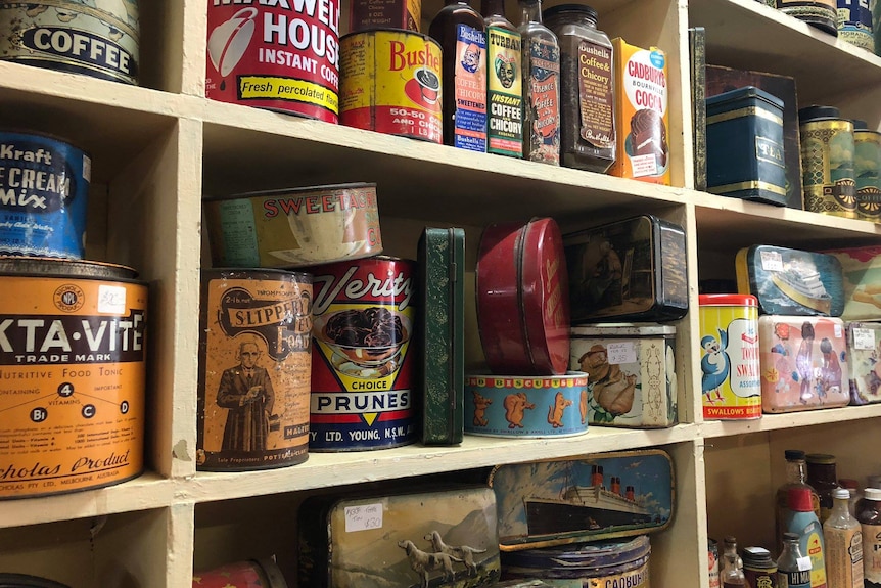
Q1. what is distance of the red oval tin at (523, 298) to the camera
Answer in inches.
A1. ~36.2 inches

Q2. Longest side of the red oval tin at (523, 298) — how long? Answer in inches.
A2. ~5.7 inches

